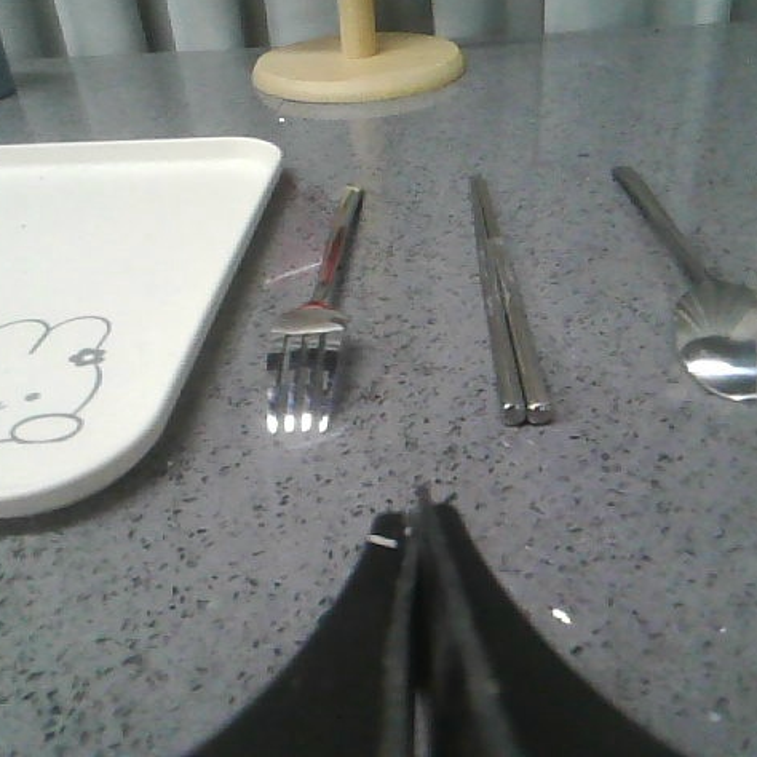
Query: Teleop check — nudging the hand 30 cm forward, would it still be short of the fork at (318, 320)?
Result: no
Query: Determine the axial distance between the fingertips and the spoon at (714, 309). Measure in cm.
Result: 15.2 cm
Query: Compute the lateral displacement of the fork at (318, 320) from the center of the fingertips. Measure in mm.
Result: 32 mm left
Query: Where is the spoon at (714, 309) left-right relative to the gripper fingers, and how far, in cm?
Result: 9.8 cm right
